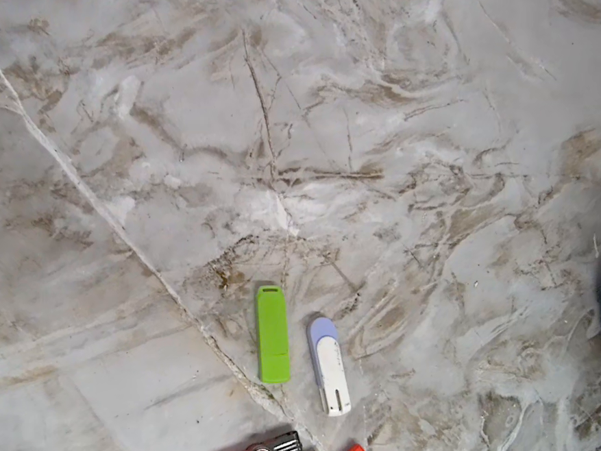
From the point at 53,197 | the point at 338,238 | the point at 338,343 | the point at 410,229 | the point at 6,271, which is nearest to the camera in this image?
the point at 6,271

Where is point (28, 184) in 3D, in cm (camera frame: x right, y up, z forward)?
(-16.9, 2.5, 26.5)

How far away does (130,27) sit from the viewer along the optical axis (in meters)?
0.318

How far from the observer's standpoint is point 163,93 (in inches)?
12.34

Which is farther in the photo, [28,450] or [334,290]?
[334,290]

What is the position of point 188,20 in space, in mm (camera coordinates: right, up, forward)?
(-81, 131, 335)

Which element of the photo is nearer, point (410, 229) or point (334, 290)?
point (334, 290)

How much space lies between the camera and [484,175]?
388 millimetres

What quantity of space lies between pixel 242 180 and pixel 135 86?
9.3cm

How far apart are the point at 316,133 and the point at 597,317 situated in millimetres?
246

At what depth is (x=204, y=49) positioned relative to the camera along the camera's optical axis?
1.092 feet

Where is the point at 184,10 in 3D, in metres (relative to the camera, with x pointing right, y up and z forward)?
(-0.084, 0.138, 0.335)

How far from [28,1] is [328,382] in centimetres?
30.3

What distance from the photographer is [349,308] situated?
1.053 ft

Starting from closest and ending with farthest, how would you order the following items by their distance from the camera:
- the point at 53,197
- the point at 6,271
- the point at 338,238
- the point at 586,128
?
the point at 6,271 → the point at 53,197 → the point at 338,238 → the point at 586,128

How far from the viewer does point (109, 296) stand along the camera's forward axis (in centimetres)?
26.5

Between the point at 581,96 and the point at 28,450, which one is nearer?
the point at 28,450

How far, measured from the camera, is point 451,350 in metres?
0.341

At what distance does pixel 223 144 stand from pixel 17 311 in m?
0.167

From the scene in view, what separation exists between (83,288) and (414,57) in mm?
291

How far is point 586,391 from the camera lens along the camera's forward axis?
37.1cm

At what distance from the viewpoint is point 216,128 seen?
1.052 ft
